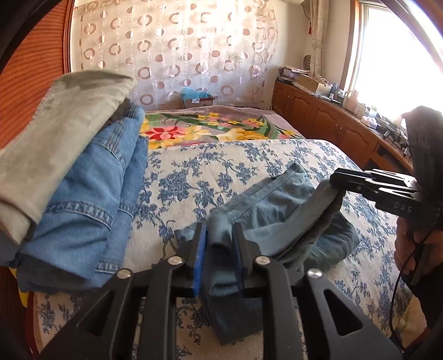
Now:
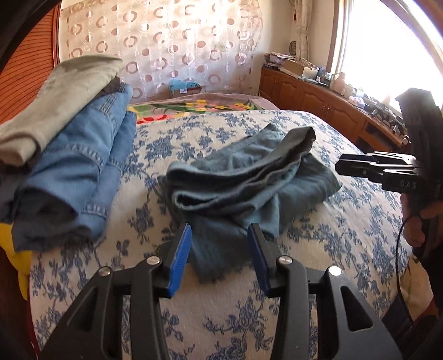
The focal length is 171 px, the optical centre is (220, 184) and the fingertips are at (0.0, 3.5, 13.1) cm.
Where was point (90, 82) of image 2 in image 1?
[93, 112]
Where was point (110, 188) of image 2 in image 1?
[121, 240]
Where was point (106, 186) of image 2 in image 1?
[116, 238]
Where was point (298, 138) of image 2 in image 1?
[330, 194]
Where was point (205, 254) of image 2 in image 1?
[227, 319]
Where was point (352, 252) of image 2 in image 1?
[360, 305]
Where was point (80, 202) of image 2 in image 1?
[90, 268]
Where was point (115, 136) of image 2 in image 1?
[125, 174]
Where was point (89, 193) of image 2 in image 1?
[99, 254]
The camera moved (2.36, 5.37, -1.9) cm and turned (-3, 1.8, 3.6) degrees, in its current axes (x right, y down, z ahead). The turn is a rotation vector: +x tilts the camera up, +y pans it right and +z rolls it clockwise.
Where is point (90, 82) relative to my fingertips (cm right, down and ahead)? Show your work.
Same point in image 1: (93, 112)
Lens distortion: too large to triangulate
Estimated depth: about 12.7 cm
Right of the camera: about -15.0 cm
Down from the camera: about -11.8 cm
From the fingertips = (right, down, depth) - fingertips = (-15.0, -11.8, 12.7) - (0.0, 3.5, 13.1) = (-15.0, -15.3, -0.4) cm
Would closing now pinch that exact spot? no
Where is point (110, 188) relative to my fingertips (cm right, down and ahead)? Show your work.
Same point in image 1: (121, 240)
Lens distortion: too large to triangulate
Estimated depth: about 17.2 cm
Right of the camera: about -13.0 cm
Down from the camera: about 0.5 cm
From the fingertips = (right, down, depth) - fingertips = (-13.0, 0.5, 17.2) - (0.0, 3.5, 13.1) = (-13.0, -3.0, 4.1) cm
Would closing now pinch that exact spot? no
